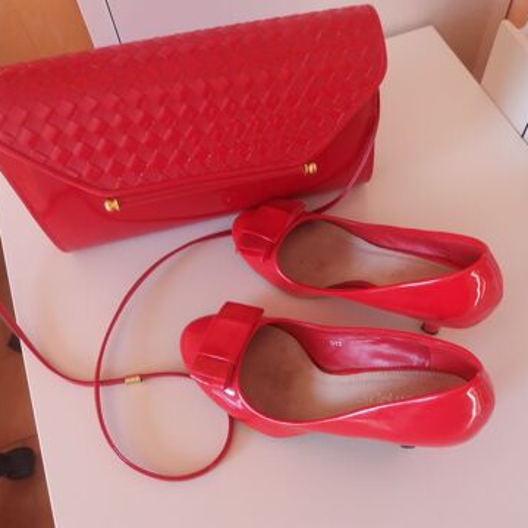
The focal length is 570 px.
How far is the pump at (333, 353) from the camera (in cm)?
37.1
